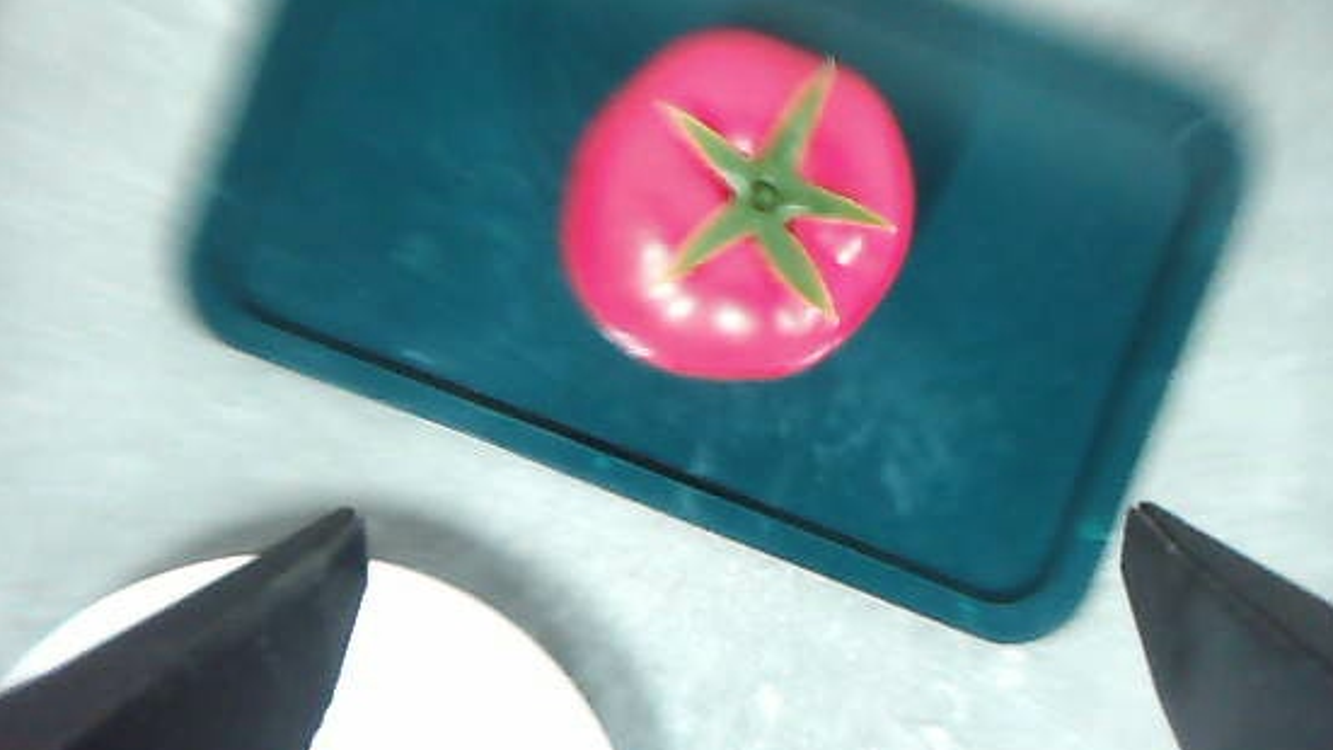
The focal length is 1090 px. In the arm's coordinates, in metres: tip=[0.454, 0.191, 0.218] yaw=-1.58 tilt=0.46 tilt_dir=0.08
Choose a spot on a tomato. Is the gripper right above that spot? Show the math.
Tomato: pixel (739, 192)
Going straight down, the gripper lands at: (769, 441)
Gap right in the picture ≈ -0.008 m
Gap up in the picture ≈ 0.058 m
Picture right, in the arm's axes = (cos(yaw), sin(yaw)) = (cos(-1.58), sin(-1.58)) = (-0.009, -1.000)
Picture up, in the arm's axes = (-sin(yaw), cos(yaw)) = (1.000, -0.009)
Move = gap right · picture right + gap up · picture up = -0.008 · (-0.009, -1.000) + 0.058 · (1.000, -0.009) = (0.058, 0.007) m
Target = tip + move = (0.454, 0.191) + (0.058, 0.007) = (0.512, 0.198) m
Length of the move = √(0.058² + 0.007²) = 0.058 m
Lined up (within 0.02 m)? 0.058 ≥ 0.02, so no
